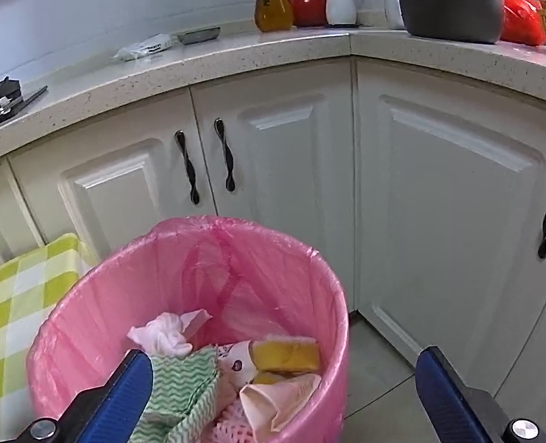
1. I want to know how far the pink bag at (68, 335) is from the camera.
~10.2 inches
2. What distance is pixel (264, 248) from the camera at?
~12.2 inches
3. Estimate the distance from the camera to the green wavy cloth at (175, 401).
~10.9 inches
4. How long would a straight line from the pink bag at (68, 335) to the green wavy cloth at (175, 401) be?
~4.2 inches
